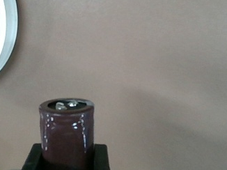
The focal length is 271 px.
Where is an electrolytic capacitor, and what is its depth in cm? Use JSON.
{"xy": [67, 134], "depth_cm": 13.5}
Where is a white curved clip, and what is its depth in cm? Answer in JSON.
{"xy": [3, 22], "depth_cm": 25.2}
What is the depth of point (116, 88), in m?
0.260
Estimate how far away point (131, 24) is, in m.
0.246
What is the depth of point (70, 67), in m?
0.268
